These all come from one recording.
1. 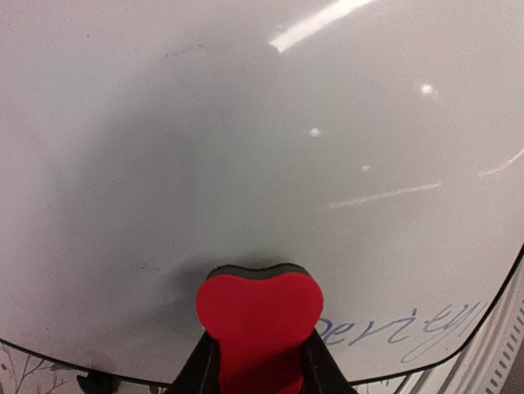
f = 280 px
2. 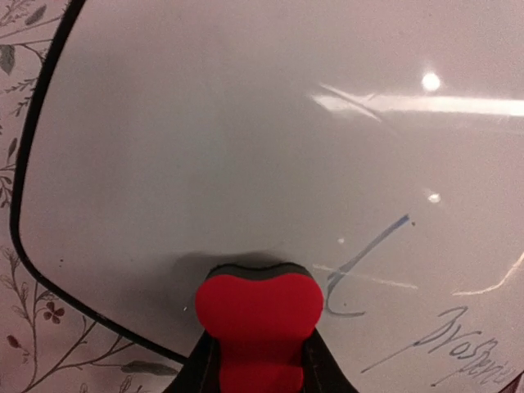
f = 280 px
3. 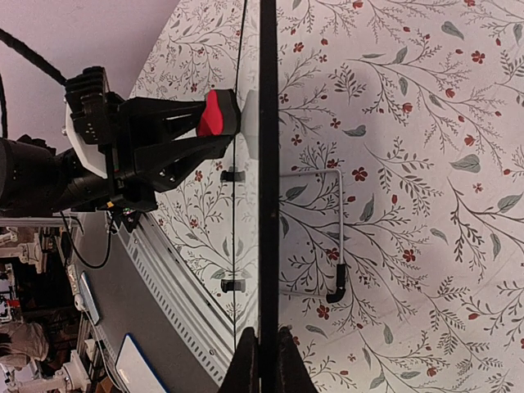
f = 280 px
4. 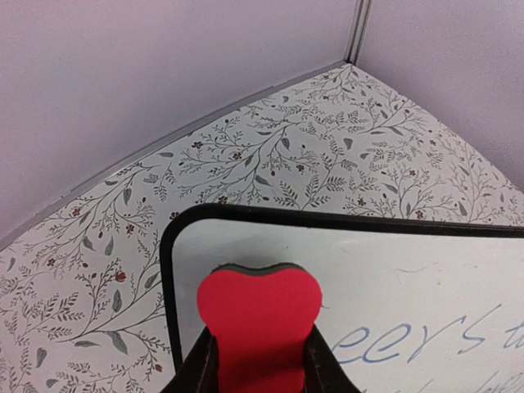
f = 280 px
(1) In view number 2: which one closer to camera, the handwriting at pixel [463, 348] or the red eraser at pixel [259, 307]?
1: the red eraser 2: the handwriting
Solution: 1: the red eraser
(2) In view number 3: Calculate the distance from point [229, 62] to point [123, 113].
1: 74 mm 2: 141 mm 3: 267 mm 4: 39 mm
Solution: 3: 267 mm
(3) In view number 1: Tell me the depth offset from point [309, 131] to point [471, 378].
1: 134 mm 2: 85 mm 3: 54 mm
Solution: 2: 85 mm
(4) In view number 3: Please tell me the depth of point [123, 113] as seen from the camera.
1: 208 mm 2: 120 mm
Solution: 1: 208 mm
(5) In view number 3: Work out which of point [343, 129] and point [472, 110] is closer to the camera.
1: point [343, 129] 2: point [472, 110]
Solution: 2: point [472, 110]
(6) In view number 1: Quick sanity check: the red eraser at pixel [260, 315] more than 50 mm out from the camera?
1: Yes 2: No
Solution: 1: Yes
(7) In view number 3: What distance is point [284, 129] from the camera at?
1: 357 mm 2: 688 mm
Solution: 1: 357 mm
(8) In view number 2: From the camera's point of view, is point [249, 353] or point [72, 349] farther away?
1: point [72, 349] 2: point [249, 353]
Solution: 1: point [72, 349]
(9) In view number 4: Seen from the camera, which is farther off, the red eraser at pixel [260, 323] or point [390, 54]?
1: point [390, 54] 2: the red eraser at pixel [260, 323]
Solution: 1: point [390, 54]
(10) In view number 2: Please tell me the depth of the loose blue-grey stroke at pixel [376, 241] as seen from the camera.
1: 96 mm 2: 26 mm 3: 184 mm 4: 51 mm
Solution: 1: 96 mm
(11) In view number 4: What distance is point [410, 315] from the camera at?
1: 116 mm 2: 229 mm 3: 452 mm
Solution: 1: 116 mm
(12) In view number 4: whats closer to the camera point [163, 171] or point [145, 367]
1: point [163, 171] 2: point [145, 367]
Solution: 2: point [145, 367]
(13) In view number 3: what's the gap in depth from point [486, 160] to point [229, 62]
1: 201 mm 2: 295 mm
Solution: 1: 201 mm
